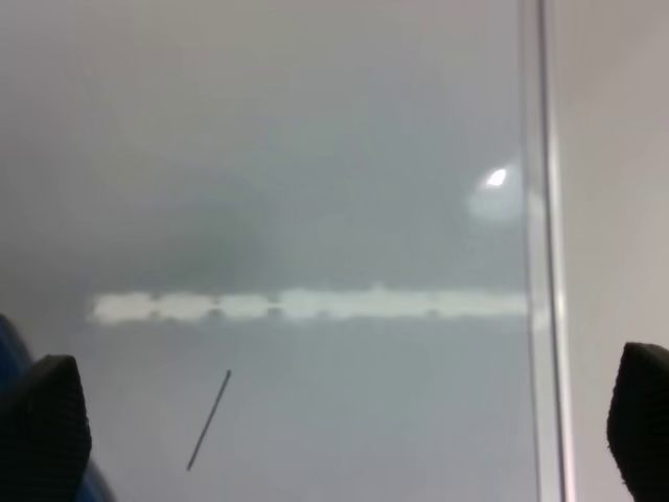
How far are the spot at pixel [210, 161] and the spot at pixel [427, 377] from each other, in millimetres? About 149 mm apart.
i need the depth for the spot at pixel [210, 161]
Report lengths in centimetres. I'd say 31.4 cm.
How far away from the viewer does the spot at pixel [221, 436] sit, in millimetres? I'd estimate 286 mm.
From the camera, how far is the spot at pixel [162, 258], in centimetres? Looks like 30.4 cm.
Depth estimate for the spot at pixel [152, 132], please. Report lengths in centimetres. About 31.6 cm.
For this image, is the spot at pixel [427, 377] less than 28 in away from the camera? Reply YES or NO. YES
